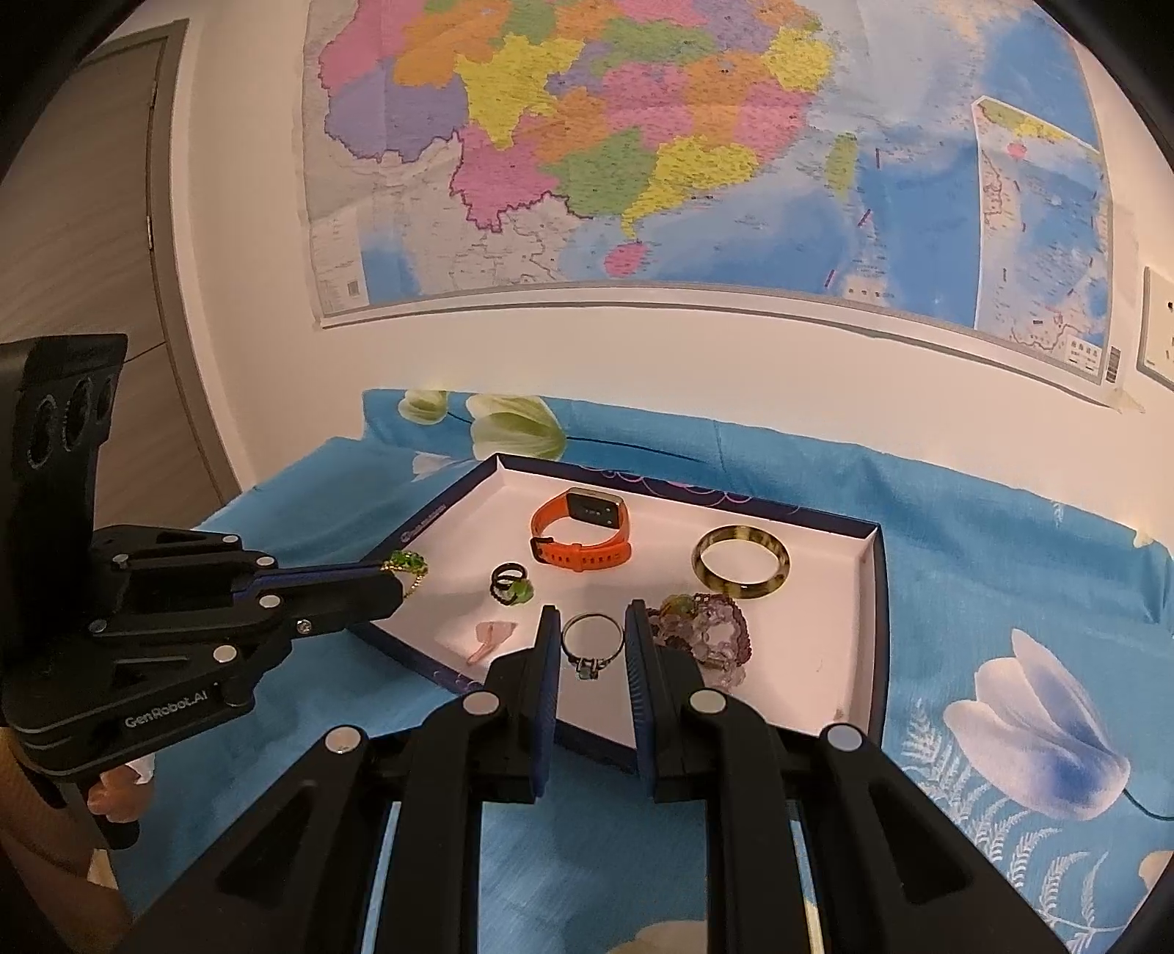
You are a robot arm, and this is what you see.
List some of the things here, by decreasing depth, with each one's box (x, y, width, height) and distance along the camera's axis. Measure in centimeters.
1. orange smartwatch: [531, 487, 101, 85]; 31.1 cm
2. black ring: [489, 562, 39, 44]; 27.0 cm
3. green brown bangle: [692, 525, 98, 75]; 25.4 cm
4. pink hair clip: [466, 621, 51, 45]; 24.2 cm
5. white shallow box: [352, 456, 537, 312]; 21.4 cm

